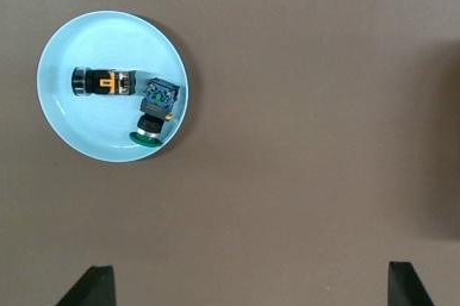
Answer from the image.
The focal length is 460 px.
I need to center on the switch at pixel (104, 81). Shift left or right?
Left
How much further along its pointing direction must the tool tip go to reach the level of the switch at pixel (104, 81)?
37.1 cm
